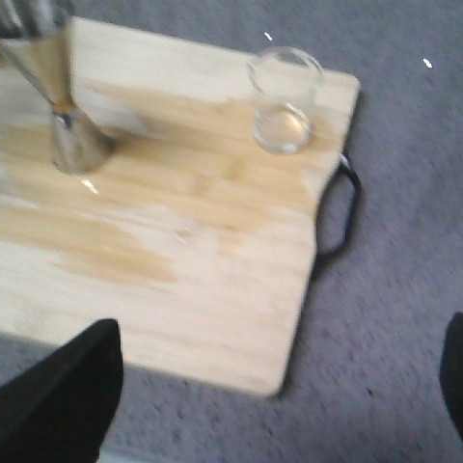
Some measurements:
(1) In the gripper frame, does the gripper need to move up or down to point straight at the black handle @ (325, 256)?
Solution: Down
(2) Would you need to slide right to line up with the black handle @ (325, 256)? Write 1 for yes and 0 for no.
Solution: 1
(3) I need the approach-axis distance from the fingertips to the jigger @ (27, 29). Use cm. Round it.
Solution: 17 centimetres
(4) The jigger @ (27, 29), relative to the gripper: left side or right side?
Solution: Left
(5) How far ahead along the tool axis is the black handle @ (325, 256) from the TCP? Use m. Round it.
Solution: 0.19 metres
